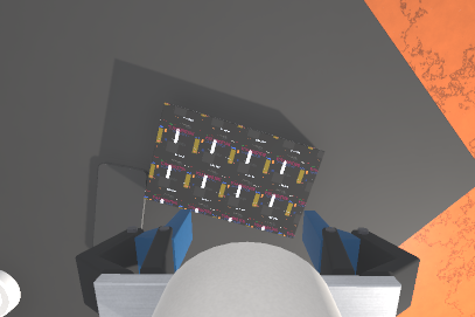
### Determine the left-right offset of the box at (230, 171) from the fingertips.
left 0.025 metres

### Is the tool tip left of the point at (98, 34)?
no

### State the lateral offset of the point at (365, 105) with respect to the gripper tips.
right 0.181 metres

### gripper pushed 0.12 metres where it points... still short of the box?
yes

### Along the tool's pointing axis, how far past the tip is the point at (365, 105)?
about 0.275 metres

